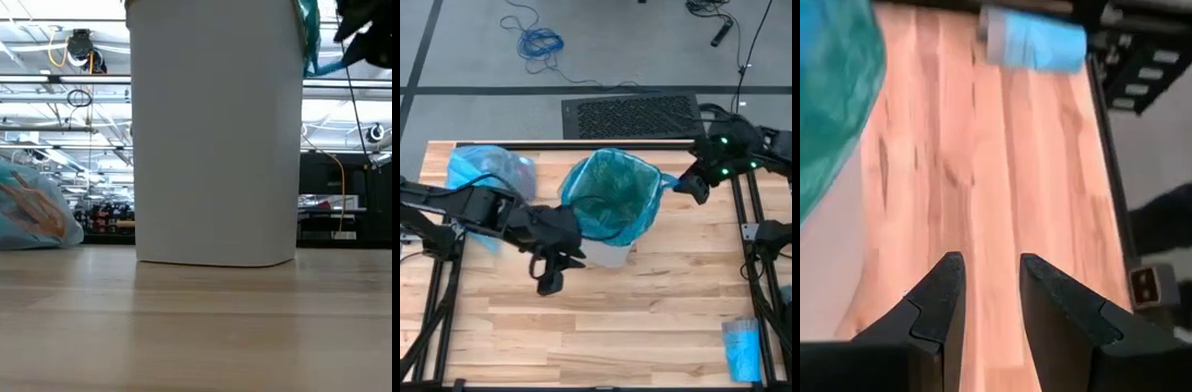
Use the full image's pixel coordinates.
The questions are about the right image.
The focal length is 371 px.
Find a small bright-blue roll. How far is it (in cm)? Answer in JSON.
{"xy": [1035, 41], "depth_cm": 53.6}
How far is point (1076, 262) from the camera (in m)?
0.45
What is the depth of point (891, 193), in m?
0.44
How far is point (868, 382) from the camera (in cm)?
3.5
